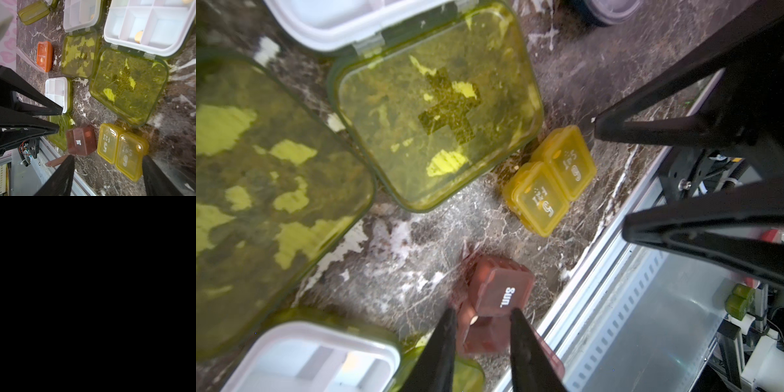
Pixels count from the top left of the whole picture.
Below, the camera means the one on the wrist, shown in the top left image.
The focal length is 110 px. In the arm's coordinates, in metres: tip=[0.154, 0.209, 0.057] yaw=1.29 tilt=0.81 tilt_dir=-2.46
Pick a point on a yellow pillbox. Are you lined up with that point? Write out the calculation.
Yellow pillbox: at (121, 150)
Going straight down, the gripper lands at: (124, 149)
Offset right in the image ≈ -0.005 m
Offset up in the image ≈ -0.002 m
Image right, in the arm's axes = (cos(yaw), sin(yaw)) = (cos(1.29), sin(1.29)) = (0.277, 0.961)
Image up, in the arm's axes = (-sin(yaw), cos(yaw)) = (-0.961, 0.277)
Move = offset right × image right + offset up × image up = -0.005 × (0.277, 0.961) + (-0.002) × (-0.961, 0.277) = (0.001, -0.005) m
New position = tip + move = (0.154, 0.209) + (0.001, -0.005) = (0.155, 0.204) m
Distance to move = √(0.001² + (-0.005)²) = 0.005 m
Lined up (within 0.02 m)? 0.005 < 0.02, so yes
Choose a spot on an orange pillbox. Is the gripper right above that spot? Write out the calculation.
Orange pillbox: at (43, 56)
Going straight down, the gripper lands at: (124, 149)
Offset right in the image ≈ -0.236 m
Offset up in the image ≈ 0.141 m
Image right, in the arm's axes = (cos(yaw), sin(yaw)) = (cos(1.29), sin(1.29)) = (0.277, 0.961)
Image up, in the arm's axes = (-sin(yaw), cos(yaw)) = (-0.961, 0.277)
Move = offset right × image right + offset up × image up = -0.236 × (0.277, 0.961) + 0.141 × (-0.961, 0.277) = (-0.201, -0.188) m
New position = tip + move = (0.154, 0.209) + (-0.201, -0.188) = (-0.047, 0.021) m
Distance to move = √((-0.201)² + (-0.188)²) = 0.275 m
Lined up (within 0.02 m)? 0.275 ≥ 0.02, so no
